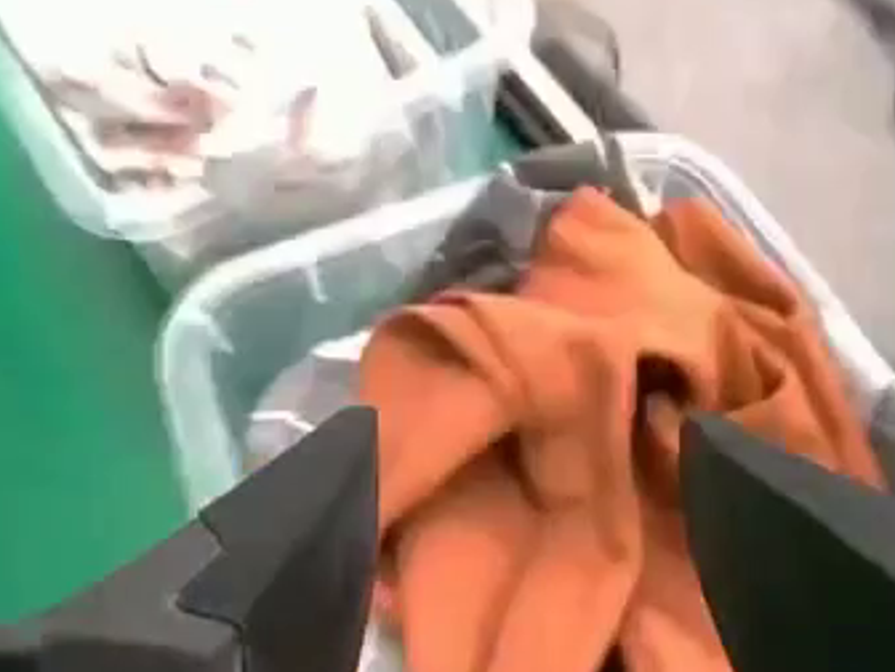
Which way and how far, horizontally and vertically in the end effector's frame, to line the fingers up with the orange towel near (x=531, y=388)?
8mm to the right and 39mm down
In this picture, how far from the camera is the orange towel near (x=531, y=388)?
212mm
